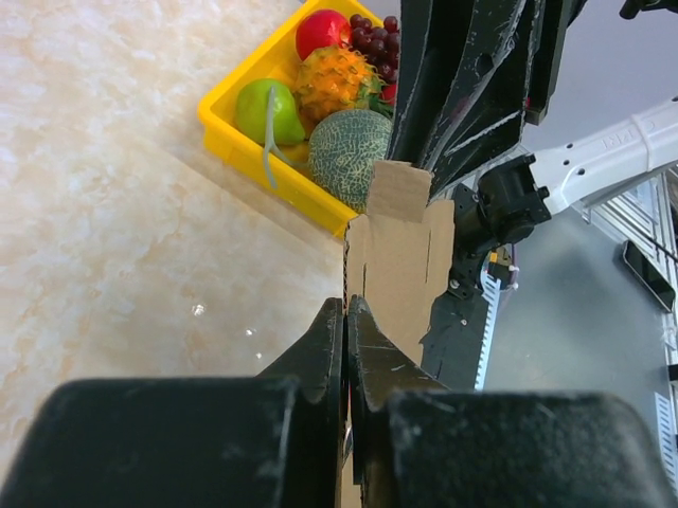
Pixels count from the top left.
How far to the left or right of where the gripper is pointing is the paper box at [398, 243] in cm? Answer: right: 2.3 cm
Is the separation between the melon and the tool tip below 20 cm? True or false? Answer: false
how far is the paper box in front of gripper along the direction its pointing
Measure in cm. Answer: 4.0 cm
